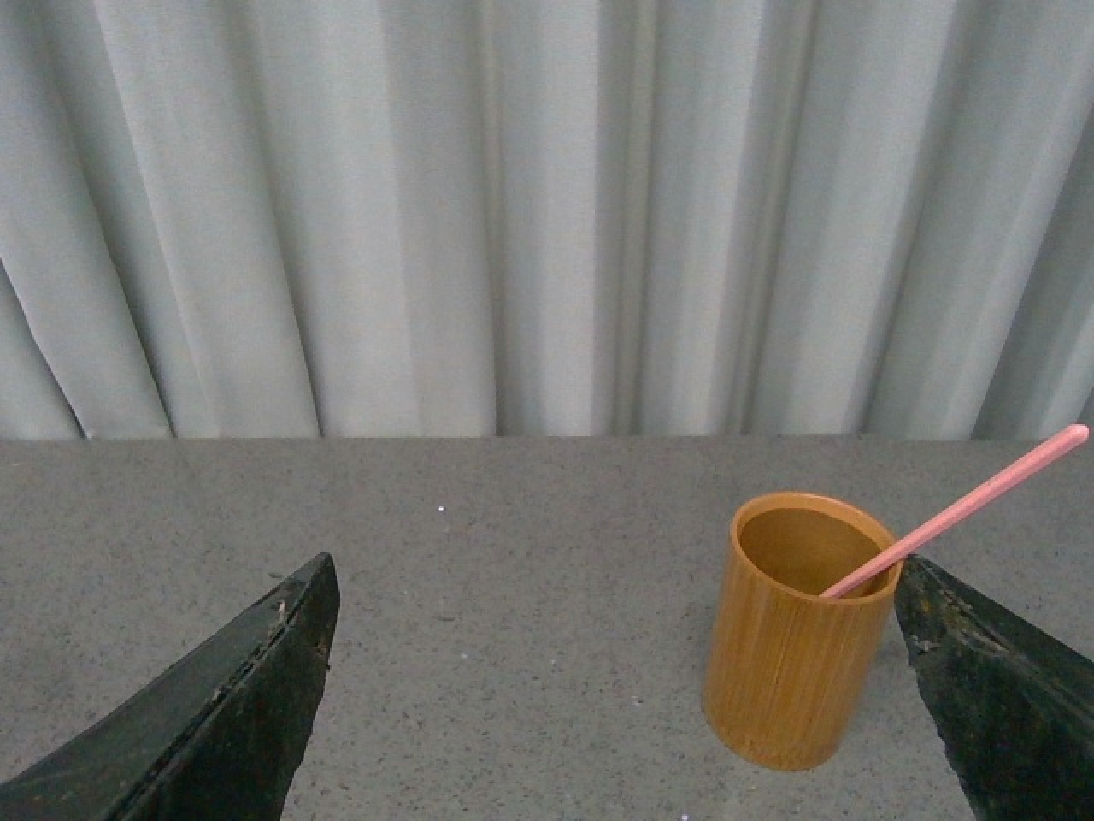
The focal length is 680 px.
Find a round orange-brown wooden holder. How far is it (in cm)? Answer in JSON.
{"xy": [792, 650], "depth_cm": 32.5}
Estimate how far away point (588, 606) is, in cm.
47.0
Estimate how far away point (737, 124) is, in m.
0.53
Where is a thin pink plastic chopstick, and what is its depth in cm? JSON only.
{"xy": [882, 556], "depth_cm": 32.4}
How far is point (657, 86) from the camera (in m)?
0.56
